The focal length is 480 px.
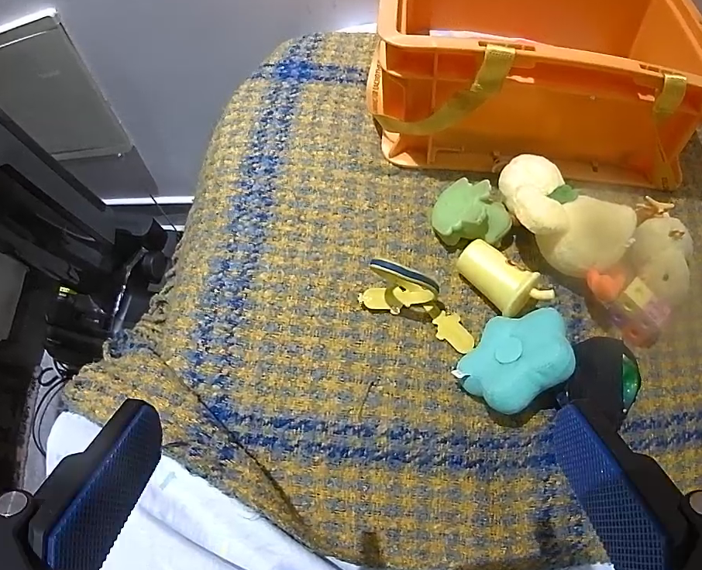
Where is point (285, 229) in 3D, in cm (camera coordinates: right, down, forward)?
(-5.3, -4.5, 38.4)

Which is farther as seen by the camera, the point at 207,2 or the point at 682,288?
the point at 207,2

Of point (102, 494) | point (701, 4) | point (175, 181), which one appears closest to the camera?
point (102, 494)

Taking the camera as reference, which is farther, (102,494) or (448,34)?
(448,34)

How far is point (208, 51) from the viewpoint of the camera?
1.861ft

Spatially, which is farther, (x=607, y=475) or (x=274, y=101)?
(x=274, y=101)

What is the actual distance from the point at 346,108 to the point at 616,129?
24.8 centimetres

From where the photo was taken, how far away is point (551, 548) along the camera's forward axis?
0.268 m

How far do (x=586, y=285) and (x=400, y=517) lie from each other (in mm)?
224

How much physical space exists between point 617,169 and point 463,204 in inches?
6.61

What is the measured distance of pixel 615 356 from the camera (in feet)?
0.871

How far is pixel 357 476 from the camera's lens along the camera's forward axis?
301 millimetres

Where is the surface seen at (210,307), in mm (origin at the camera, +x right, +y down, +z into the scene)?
(-110, 18, 363)

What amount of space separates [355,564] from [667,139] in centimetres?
41.3

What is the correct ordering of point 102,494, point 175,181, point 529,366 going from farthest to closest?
point 175,181 > point 529,366 > point 102,494

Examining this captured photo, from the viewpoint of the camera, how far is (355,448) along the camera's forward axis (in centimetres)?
30.9

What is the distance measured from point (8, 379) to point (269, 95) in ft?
2.584

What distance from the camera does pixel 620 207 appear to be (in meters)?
0.317

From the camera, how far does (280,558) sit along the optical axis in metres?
0.241

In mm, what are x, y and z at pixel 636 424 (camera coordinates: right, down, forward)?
(213, 107, 301)

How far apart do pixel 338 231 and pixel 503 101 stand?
164 millimetres

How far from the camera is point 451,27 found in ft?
1.436

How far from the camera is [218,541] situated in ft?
0.765
